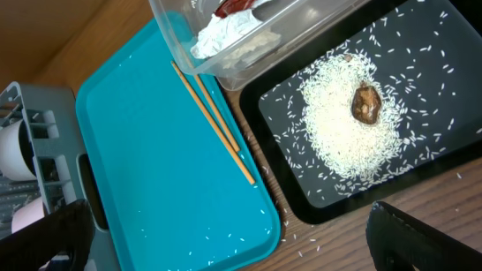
Question: Vertical offset of the teal tray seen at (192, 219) w.r.t. gripper axis, gripper frame.
Answer: Down by 0.259 m.

Question: How far do the arm's fingertips sit from the thin wooden chopstick seen at (202, 109)?
Answer: 0.349 m.

Question: How far to the left or right of where the gripper is pointing is the teal tray?
Answer: Left by 0.056 m.

